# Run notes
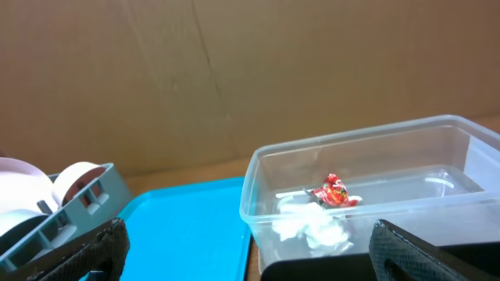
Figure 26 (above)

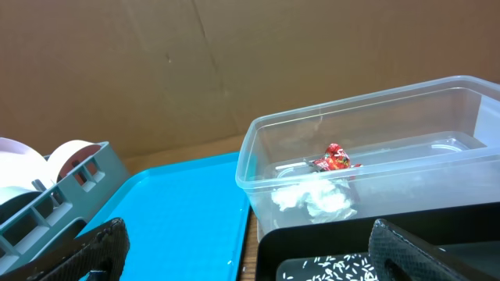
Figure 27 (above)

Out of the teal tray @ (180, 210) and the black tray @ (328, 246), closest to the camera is the black tray.
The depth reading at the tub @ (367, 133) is 41.2 centimeters.
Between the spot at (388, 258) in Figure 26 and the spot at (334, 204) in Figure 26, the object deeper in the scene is the spot at (334, 204) in Figure 26.
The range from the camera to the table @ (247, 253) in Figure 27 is 31.6 centimeters.
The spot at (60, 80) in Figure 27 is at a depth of 65.2 centimeters.
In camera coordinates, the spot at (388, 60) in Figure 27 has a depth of 52.6 centimeters.
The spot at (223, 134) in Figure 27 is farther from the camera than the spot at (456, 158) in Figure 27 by 44.2 centimeters.
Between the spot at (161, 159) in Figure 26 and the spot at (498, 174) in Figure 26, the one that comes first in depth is the spot at (498, 174) in Figure 26.
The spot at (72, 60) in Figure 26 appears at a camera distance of 62.3 centimeters.
